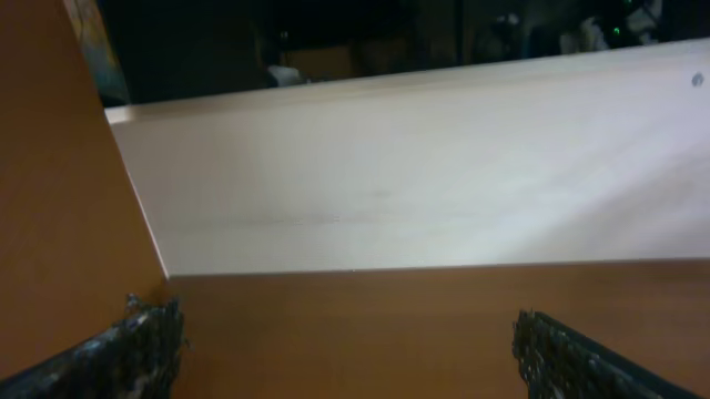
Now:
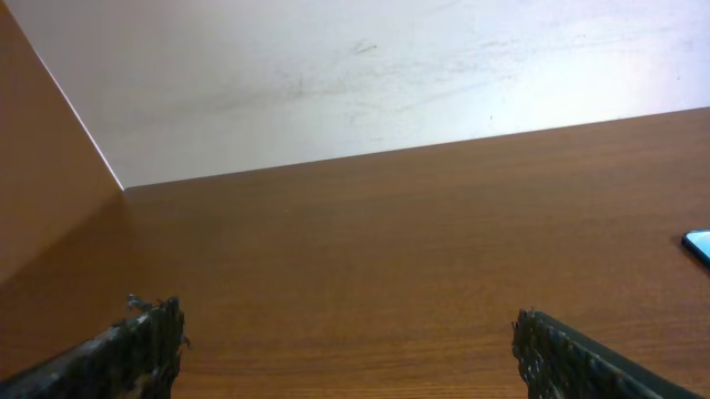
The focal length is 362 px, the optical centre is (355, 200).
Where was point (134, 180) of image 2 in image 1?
[180, 268]
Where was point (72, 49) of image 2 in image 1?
[155, 168]
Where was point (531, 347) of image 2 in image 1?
on the gripper
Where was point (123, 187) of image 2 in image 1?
[168, 276]
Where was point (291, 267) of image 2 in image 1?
[321, 378]
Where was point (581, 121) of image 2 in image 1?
[555, 260]
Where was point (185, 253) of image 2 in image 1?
[232, 353]
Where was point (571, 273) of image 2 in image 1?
out of view
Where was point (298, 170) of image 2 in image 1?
[322, 278]
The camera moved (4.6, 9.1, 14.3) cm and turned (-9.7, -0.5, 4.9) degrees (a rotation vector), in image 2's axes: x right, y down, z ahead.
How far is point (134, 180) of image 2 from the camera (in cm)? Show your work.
Match in image 1: (180, 268)
Lens distortion: small
With the camera's turn undone = (180, 268) rotated by (9.7, 0.5, -4.9) degrees = (191, 220)
Shift in x = 191 - 134 = 57 px
Pixels from centre = 191 - 355 = -164 px
Depth = (focal length * move right - pixels from centre * move ahead) / shift = (362 * 4.6 - (-164) * 14.3) / 57 = (1665.2 - (-2345.2)) / 57 = 4010.4 / 57 = 70.4 cm
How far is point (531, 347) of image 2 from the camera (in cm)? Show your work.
Match in image 1: it moves with the camera, so can't triangulate
Estimated depth: about 8.9 cm
